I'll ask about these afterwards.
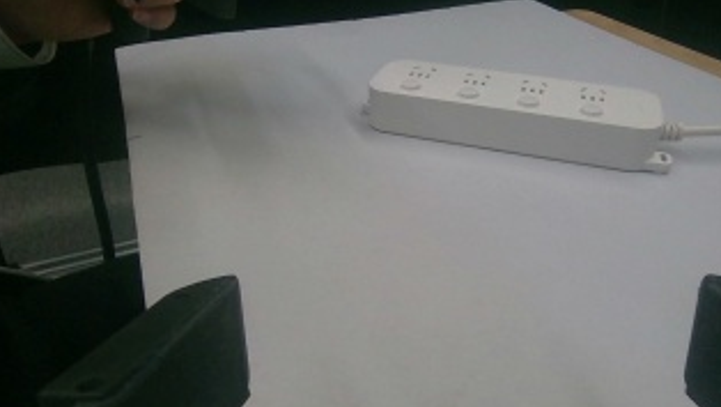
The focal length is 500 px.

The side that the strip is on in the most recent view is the right.
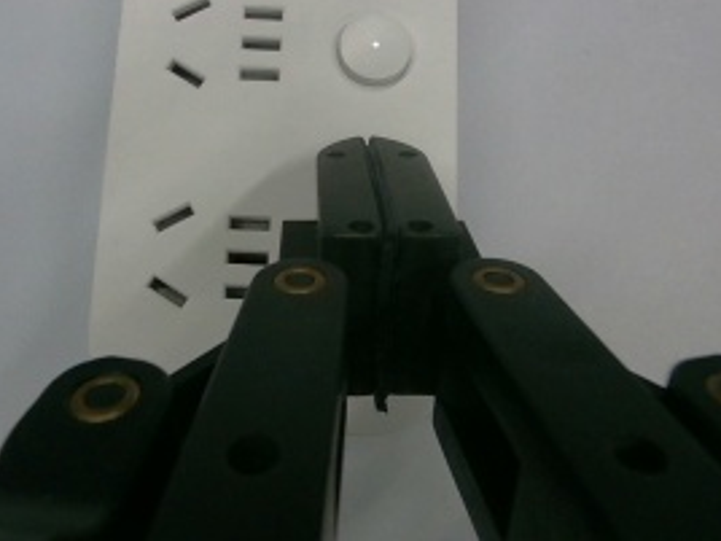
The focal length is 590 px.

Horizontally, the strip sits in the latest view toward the left.
